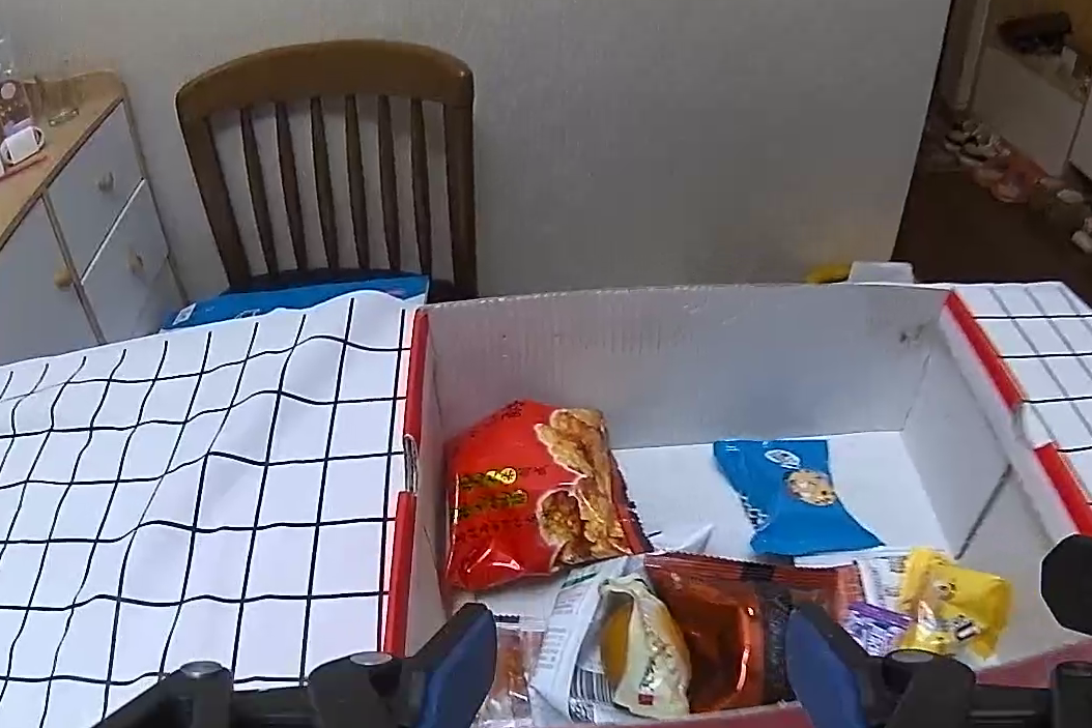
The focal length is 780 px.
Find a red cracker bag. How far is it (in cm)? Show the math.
Pixel: (538, 498)
Edge pixels: (509, 403), (549, 572)
Apparent size = √((549 − 509)² + (572 − 403)²) = 174 px
Actual size ≈ 8.5 cm
Depth = focal length × actual size ÷ apparent size = 780 × 8.5 ÷ 174 = 38.1 cm
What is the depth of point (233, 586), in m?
0.365
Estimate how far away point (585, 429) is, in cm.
39.2
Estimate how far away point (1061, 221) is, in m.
2.268
